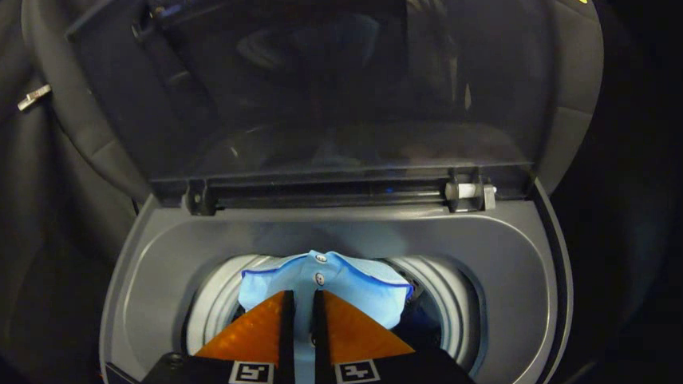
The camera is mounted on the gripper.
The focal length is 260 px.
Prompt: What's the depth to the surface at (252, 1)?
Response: It's 10.6 cm away.

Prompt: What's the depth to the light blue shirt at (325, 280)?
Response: It's 13.9 cm away.

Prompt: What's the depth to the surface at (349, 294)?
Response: It's 13.5 cm away.

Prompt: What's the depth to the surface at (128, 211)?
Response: It's 65.9 cm away.

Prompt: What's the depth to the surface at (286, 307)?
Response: It's 11.6 cm away.

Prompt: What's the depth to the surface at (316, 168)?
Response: It's 19.5 cm away.

